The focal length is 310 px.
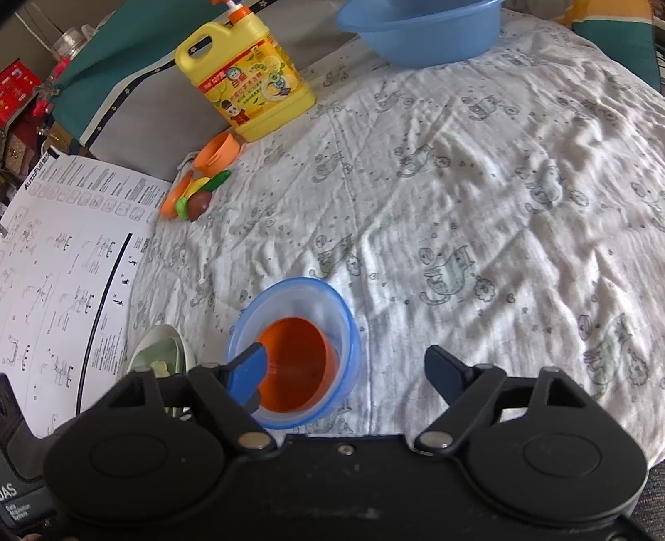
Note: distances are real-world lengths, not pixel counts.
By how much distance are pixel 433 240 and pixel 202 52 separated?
605 mm

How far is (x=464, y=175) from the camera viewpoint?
236 mm

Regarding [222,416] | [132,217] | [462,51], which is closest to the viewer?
[222,416]

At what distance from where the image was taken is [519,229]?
190 mm

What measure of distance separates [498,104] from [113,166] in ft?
2.872

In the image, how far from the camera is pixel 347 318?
0.589 feet

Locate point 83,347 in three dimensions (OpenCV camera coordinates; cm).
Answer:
(-48.0, 13.4, 40.3)

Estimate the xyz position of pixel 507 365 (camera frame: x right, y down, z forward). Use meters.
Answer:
(0.095, 0.053, 0.158)

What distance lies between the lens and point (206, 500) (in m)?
0.037

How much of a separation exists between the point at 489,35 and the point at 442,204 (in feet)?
0.944

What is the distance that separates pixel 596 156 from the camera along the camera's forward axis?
0.566 ft

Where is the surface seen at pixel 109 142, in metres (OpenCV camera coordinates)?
(-0.619, -0.348, 0.582)

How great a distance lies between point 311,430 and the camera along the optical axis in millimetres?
197

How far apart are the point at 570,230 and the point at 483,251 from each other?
0.066 metres

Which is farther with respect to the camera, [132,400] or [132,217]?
[132,217]

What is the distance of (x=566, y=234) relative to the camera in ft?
0.552

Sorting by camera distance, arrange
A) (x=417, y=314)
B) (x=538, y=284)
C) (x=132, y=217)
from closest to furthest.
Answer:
(x=538, y=284) → (x=417, y=314) → (x=132, y=217)

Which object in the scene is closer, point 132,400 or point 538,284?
point 132,400

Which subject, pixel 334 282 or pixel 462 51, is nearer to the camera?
pixel 334 282

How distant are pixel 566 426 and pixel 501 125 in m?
0.276

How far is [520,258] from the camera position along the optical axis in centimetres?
18.1

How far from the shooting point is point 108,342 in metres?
0.433

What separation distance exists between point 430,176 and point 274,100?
30.7 centimetres
